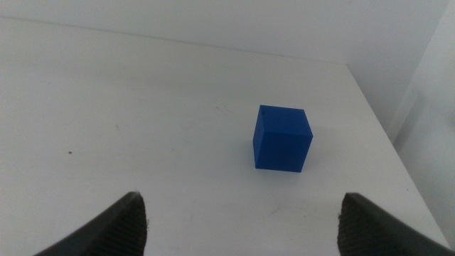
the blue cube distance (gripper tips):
0.218 metres
